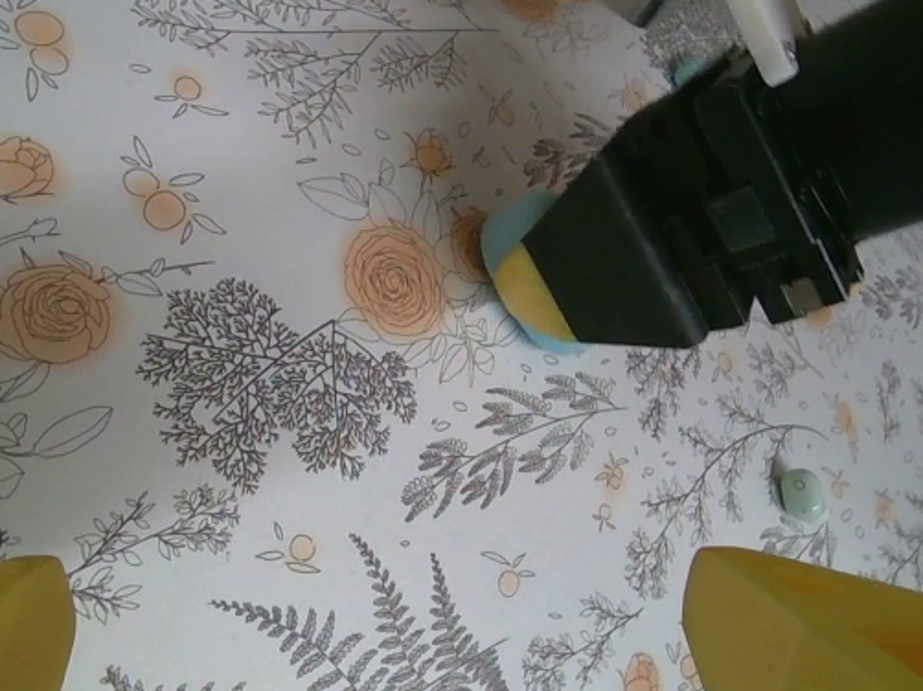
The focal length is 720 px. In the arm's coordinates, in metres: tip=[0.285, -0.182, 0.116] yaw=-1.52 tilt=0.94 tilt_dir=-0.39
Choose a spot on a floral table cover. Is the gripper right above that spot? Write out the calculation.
Floral table cover: at (181, 142)
Spot straight below the gripper: (168, 591)
Error right in the image ~ -0.009 m
Error up in the image ~ 0.125 m
Image right, in the arm's axes = (cos(yaw), sin(yaw)) = (cos(-1.52), sin(-1.52)) = (0.051, -0.999)
Image up, in the arm's axes = (-sin(yaw), cos(yaw)) = (0.999, 0.051)
Move = error right * image right + error up * image up = -0.009 * (0.051, -0.999) + 0.125 * (0.999, 0.051) = (0.124, 0.015) m
Goal = tip + move = (0.285, -0.182) + (0.124, 0.015) = (0.409, -0.167) m
Distance to move = sqrt(0.124**2 + 0.015**2) = 0.125 m
Lined up (within 0.02 m)? 0.125 >= 0.02, so no
